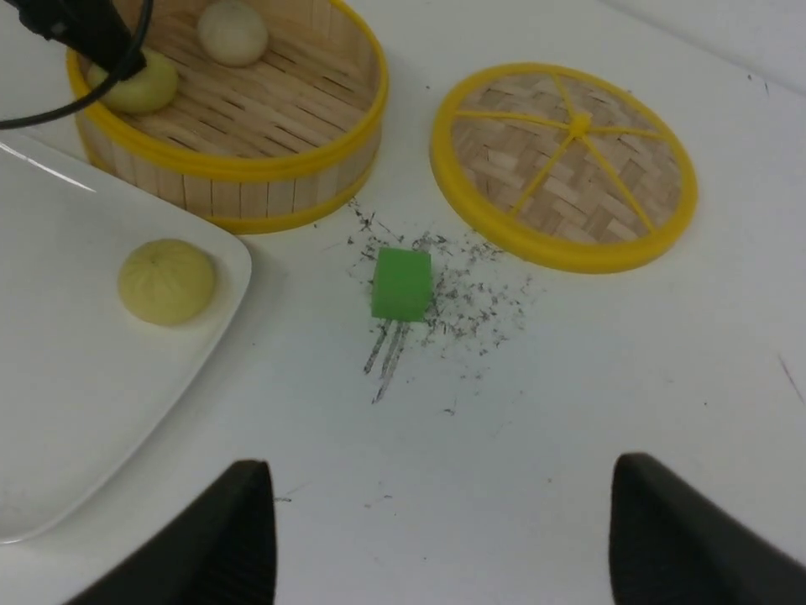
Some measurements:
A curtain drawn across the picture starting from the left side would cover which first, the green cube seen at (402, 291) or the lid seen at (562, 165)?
The green cube

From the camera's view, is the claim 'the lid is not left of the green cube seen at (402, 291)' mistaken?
No

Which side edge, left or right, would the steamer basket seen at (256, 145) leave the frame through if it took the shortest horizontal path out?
Left

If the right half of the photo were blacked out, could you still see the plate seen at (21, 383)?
Yes

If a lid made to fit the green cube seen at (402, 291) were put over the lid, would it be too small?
Yes

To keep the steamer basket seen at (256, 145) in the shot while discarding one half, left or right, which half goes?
Right

